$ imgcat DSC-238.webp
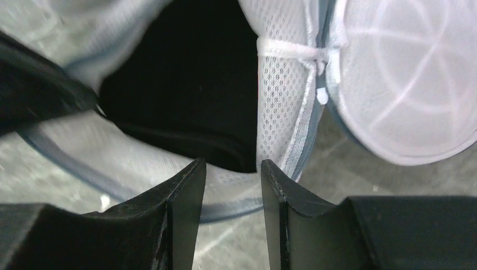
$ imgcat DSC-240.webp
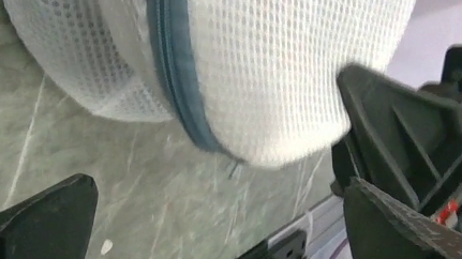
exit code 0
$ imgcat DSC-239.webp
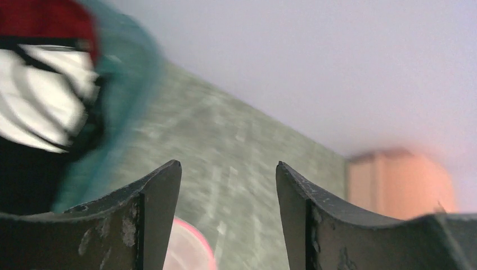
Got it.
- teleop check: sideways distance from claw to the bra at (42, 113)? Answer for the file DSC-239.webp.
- 24.0 cm left.
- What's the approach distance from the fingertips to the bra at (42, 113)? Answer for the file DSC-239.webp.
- 13.0 cm.
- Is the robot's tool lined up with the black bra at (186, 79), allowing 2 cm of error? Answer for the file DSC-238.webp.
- No.
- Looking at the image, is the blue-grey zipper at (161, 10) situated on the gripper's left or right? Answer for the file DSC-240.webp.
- Left.
